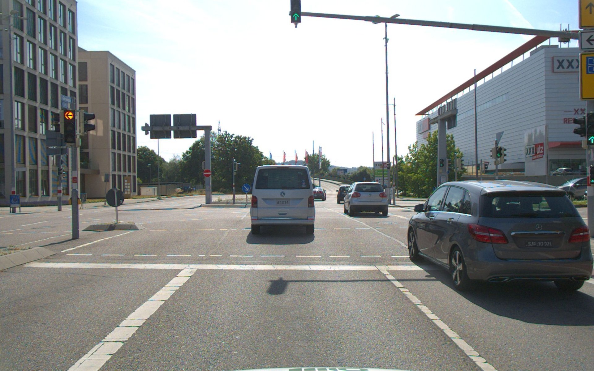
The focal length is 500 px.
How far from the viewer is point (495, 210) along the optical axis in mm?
6480

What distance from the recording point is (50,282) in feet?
24.6

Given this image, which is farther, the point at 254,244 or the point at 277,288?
the point at 254,244

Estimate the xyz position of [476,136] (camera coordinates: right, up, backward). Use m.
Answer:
(16.32, 4.12, -46.64)

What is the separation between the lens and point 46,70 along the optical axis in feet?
201

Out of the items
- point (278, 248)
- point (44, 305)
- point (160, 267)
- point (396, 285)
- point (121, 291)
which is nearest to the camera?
point (44, 305)

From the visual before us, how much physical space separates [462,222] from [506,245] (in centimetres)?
95

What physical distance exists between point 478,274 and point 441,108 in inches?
1231

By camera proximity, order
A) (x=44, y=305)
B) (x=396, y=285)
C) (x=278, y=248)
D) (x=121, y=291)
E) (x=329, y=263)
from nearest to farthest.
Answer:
(x=44, y=305) < (x=121, y=291) < (x=396, y=285) < (x=329, y=263) < (x=278, y=248)

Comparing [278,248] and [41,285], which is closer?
[41,285]

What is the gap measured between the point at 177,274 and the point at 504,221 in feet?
16.7

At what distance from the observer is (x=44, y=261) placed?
9.44m

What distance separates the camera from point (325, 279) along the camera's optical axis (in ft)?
26.0

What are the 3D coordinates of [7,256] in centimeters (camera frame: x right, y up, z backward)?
(-519, -125, -881)

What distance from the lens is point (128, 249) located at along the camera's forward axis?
11.1 metres

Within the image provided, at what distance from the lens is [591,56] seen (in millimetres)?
13359

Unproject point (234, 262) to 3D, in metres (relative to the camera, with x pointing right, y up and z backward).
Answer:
(-1.28, -1.45, -9.49)

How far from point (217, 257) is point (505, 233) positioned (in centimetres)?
577

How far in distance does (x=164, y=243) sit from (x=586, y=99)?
11.6 metres

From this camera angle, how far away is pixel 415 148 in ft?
245

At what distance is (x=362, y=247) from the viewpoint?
11.5 metres

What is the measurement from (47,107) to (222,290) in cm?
6238

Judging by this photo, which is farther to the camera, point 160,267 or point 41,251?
point 41,251
